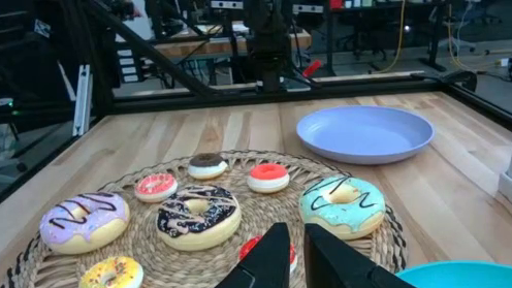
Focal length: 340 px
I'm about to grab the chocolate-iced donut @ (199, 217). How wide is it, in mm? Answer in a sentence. The span of the chocolate-iced donut @ (199, 217) from edge to edge is 76 millimetres.
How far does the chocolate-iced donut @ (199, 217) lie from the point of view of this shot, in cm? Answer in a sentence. The chocolate-iced donut @ (199, 217) appears at a camera distance of 30.8 centimetres.
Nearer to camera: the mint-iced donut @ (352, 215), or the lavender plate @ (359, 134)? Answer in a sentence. Of the two, the mint-iced donut @ (352, 215) and the lavender plate @ (359, 134), the one nearest the camera is the mint-iced donut.
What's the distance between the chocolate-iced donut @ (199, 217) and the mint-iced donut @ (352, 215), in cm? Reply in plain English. Straight-line distance, the chocolate-iced donut @ (199, 217) to the mint-iced donut @ (352, 215): 13.8 centimetres.
